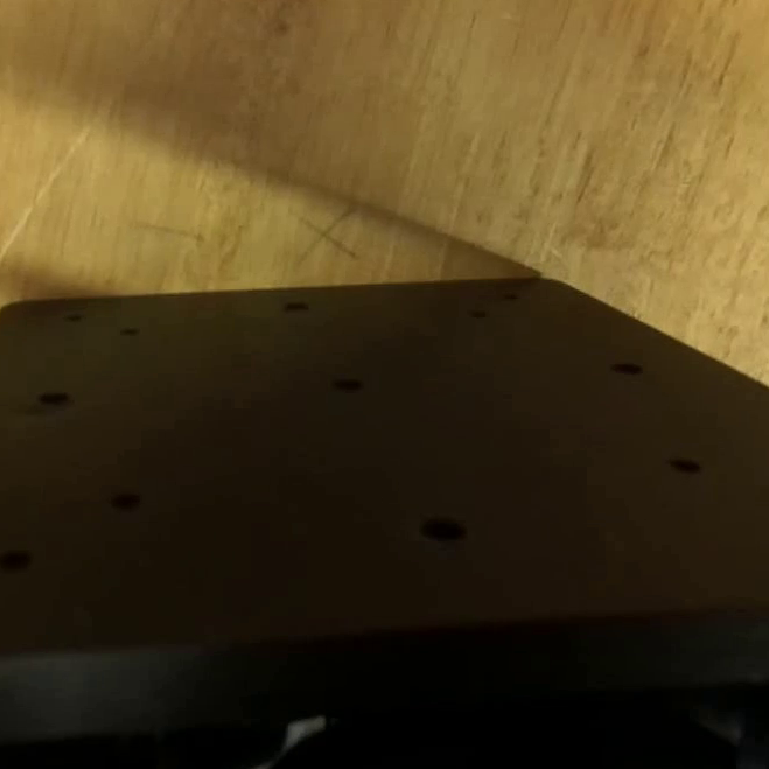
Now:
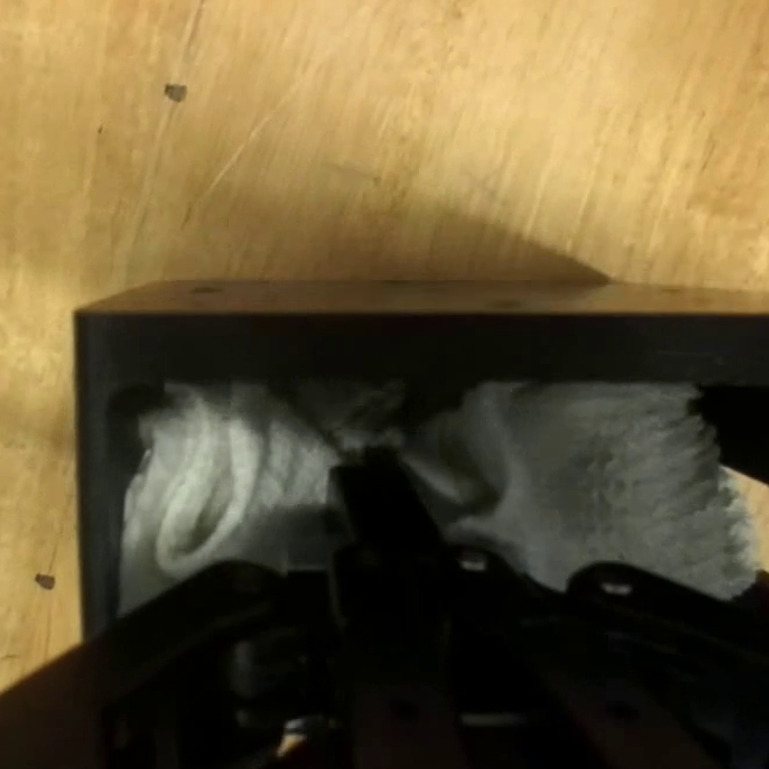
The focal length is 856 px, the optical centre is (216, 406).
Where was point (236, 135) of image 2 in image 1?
[19, 196]
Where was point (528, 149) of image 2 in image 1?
[377, 190]
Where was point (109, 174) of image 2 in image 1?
out of view
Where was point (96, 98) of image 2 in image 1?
out of view
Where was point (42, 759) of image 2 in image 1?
on the gripper
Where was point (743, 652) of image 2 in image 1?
on the gripper
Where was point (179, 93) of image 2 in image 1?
out of view
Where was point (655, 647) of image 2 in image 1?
on the gripper
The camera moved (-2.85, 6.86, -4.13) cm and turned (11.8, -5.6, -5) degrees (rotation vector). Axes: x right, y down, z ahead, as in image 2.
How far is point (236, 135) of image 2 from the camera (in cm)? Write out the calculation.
Same point in image 1: (19, 196)
Lens distortion: small
With the camera's turn undone = (19, 196) rotated by (-11.8, 5.6, 5) degrees = (121, 366)
Disparity in y = 366 − 135 = 231 px
Pixels from centre = 366 − 406 = -40 px
Depth = (focal length × move down − pixels from centre × move ahead) ÷ disparity = (856 × 6.86 − (-40) × (-4.13)) ÷ 231 = (5872.16 − 165.2) ÷ 231 = 5706.96 ÷ 231 = 24.7 cm
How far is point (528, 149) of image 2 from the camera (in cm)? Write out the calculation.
Same point in image 1: (377, 190)
Lens distortion: small
With the camera's turn undone = (377, 190) rotated by (-11.8, 5.6, 5) degrees = (470, 386)
Disparity in y = 386 − 149 = 237 px
Pixels from centre = 386 − 406 = -20 px
Depth = (focal length × move down − pixels from centre × move ahead) ÷ disparity = (856 × 6.86 − (-20) × (-4.13)) ÷ 237 = (5872.16 − 82.6) ÷ 237 = 5789.56 ÷ 237 = 24.4 cm
